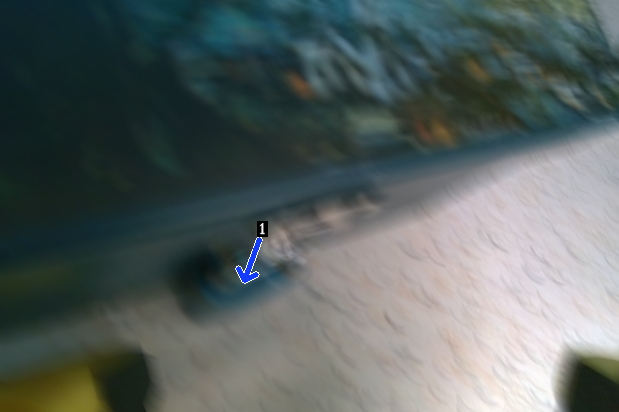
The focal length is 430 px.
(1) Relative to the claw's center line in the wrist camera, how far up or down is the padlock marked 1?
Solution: Up: 0.8 in
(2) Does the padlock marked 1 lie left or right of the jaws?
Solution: Left
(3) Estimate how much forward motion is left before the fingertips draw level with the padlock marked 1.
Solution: About 0.3 in
